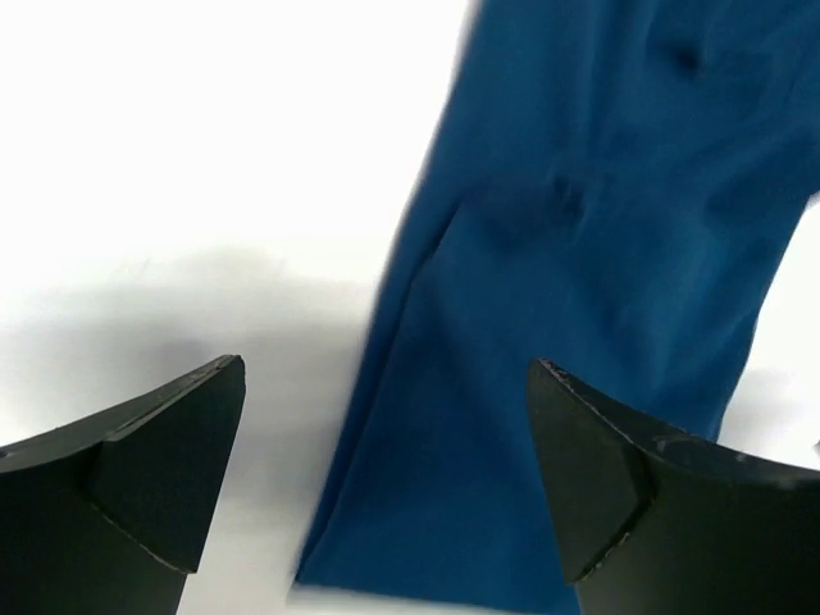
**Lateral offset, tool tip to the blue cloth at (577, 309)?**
The sideways correction needed to align the end effector with the blue cloth at (577, 309) is 3.4 in right.

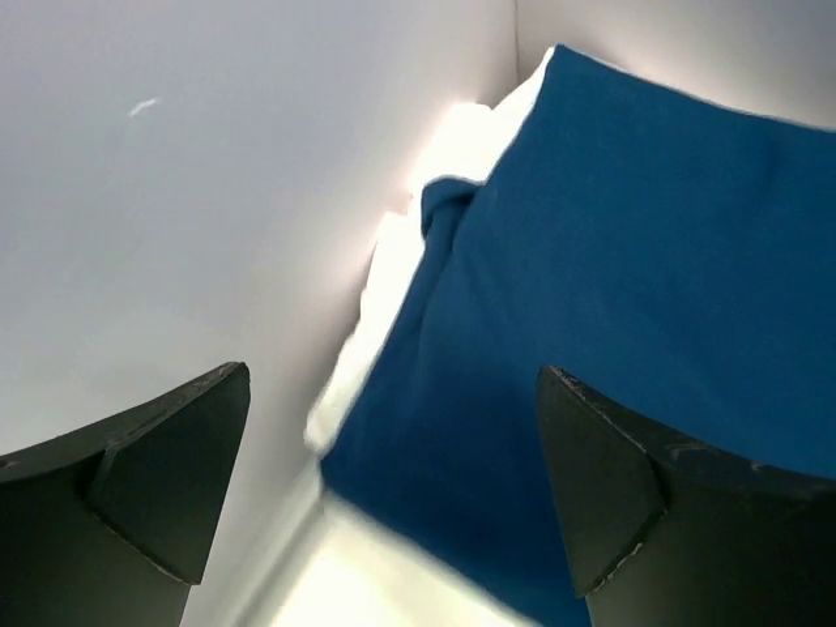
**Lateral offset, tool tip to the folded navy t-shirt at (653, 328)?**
The sideways correction needed to align the end effector with the folded navy t-shirt at (653, 328) is 4.3 in right.

